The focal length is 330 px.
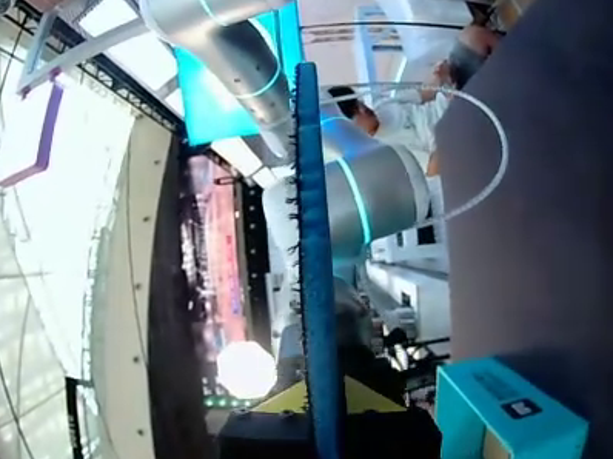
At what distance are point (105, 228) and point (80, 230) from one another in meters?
0.52

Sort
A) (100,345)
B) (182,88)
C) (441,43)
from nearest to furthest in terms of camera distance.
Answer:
1. (182,88)
2. (441,43)
3. (100,345)

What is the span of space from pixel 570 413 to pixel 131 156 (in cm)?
636.4

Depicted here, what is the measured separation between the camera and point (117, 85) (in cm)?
444.6

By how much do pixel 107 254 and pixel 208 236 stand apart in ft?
7.13

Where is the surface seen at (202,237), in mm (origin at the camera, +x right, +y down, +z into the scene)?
(-2112, 150, 6393)

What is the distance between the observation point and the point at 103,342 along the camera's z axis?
14.710ft

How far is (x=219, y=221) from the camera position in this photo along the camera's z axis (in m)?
6.51

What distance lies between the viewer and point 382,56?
2745 millimetres

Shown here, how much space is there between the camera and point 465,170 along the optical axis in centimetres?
74.9

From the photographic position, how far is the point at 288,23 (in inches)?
54.07

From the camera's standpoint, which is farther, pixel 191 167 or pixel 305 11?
pixel 191 167

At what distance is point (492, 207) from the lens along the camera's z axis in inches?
24.59

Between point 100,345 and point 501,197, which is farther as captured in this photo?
point 100,345

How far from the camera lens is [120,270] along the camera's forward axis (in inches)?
193.60

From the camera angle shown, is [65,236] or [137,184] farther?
[137,184]

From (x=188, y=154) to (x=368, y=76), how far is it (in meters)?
5.47

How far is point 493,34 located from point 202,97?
1.43 m

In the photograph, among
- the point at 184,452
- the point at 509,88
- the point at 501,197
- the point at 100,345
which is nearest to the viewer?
the point at 509,88

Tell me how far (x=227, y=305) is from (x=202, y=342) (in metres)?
0.93

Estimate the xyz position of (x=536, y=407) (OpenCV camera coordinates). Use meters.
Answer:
(0.355, 0.271, 0.355)

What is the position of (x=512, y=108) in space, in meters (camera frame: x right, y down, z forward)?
(0.371, -0.232, 0.484)

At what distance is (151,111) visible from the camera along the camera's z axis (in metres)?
5.42
